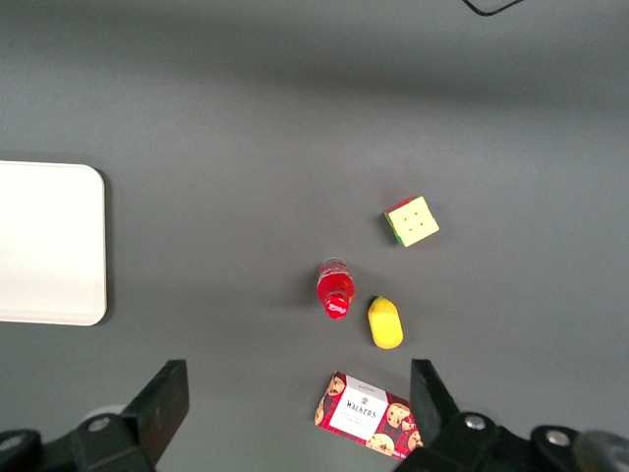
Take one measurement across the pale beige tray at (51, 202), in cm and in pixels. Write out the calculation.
Actual size ~ 26.1 cm
Edge pixels: (53, 164), (53, 323)
Size in the image = 323 - 164 = 159 px
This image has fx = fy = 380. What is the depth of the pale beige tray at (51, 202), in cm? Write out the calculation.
Depth = focal length * actual size / size in the image = 380 * 26.1 / 159 = 62.4 cm
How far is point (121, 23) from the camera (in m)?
0.58
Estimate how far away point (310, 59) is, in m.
0.58
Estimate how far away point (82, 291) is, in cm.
62.1
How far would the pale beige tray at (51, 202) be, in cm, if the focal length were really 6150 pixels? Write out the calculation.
Depth = focal length * actual size / size in the image = 6150 * 26.1 / 159 = 1009.5 cm
